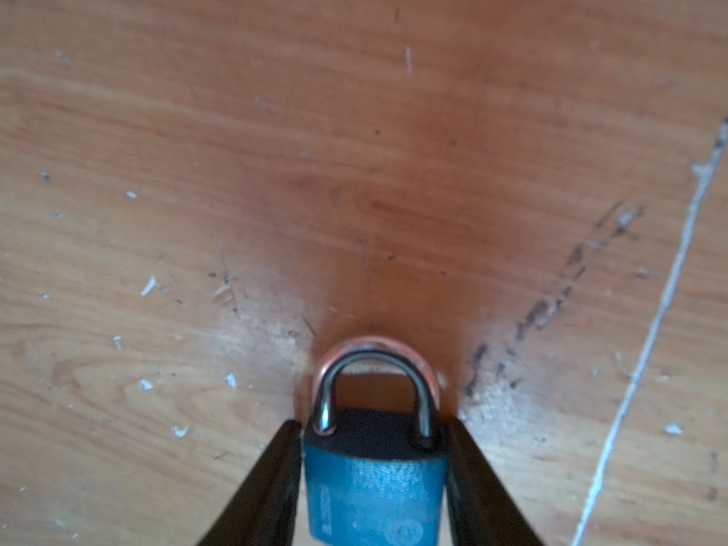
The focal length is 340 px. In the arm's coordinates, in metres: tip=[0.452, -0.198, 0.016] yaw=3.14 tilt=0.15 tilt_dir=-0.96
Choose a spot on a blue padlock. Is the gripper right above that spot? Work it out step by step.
Blue padlock: at (374, 493)
Going straight down, the gripper lands at: (365, 439)
Gap right in the picture: about 0.003 m
Gap up in the picture: about -0.004 m
Picture right, in the arm's axes = (cos(yaw), sin(yaw)) = (cos(3.14), sin(3.14)) = (-1.000, 0.002)
Picture up, in the arm's axes = (-sin(yaw), cos(yaw)) = (-0.002, -1.000)
Move = gap right * picture right + gap up * picture up = 0.003 * (-1.000, 0.002) + (-0.004) * (-0.002, -1.000) = (-0.003, 0.004) m
Target = tip + move = (0.452, -0.198) + (-0.003, 0.004) = (0.449, -0.194) m
Distance to move = sqrt((-0.003)^2 + 0.004^2) = 0.005 m
Lined up (within 0.02 m)? 0.005 < 0.02, so yes
